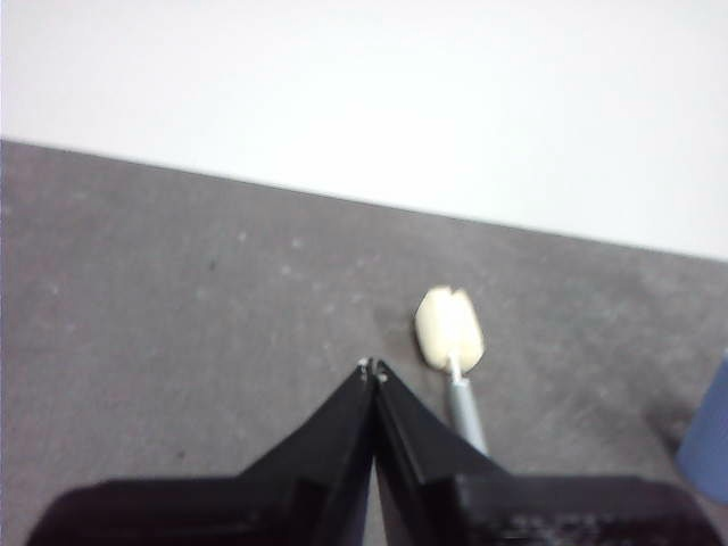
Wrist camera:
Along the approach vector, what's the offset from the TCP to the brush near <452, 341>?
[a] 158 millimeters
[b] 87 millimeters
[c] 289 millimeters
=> c
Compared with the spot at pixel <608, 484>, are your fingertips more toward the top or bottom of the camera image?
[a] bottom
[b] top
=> b
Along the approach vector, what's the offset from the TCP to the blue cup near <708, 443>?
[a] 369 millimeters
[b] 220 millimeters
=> b
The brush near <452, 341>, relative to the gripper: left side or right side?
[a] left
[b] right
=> b
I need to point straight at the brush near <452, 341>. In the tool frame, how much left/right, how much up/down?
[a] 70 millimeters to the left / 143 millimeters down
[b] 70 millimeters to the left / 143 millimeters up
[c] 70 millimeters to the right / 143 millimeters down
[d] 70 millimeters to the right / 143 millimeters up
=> c
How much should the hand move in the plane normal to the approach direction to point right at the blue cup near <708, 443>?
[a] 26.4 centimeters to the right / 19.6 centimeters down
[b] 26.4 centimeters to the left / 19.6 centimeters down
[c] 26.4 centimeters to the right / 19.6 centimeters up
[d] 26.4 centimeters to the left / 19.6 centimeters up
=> a
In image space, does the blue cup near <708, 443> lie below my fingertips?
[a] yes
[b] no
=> a
